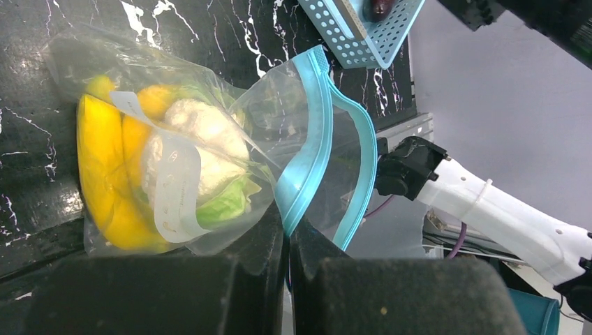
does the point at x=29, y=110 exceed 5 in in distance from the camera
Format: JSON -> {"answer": true}
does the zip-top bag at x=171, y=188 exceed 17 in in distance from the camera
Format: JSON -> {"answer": false}
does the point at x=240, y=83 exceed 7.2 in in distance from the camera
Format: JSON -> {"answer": true}
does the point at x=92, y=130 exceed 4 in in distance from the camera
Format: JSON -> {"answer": true}
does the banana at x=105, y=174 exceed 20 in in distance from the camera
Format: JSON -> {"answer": false}
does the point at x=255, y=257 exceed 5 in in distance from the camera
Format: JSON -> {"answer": false}
